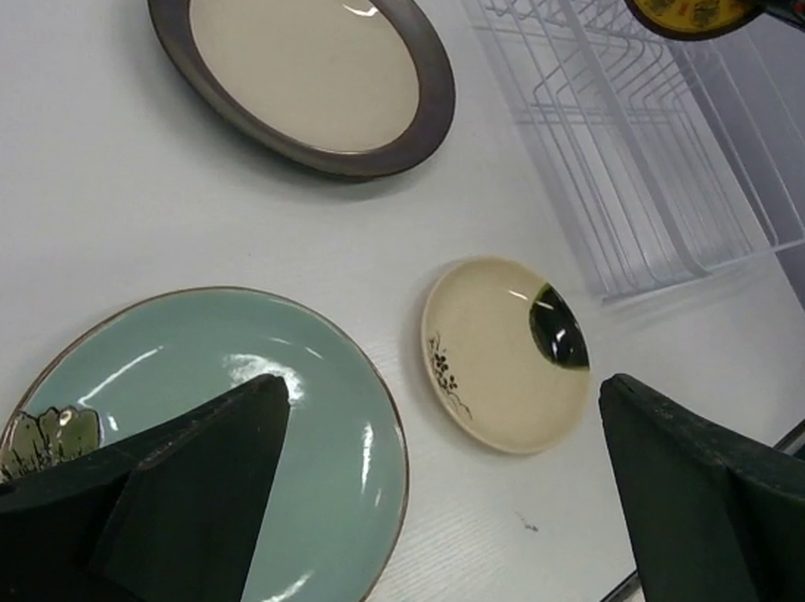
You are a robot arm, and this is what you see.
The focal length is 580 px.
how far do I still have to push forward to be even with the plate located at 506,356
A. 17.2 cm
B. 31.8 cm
A
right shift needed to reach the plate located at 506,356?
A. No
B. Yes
B
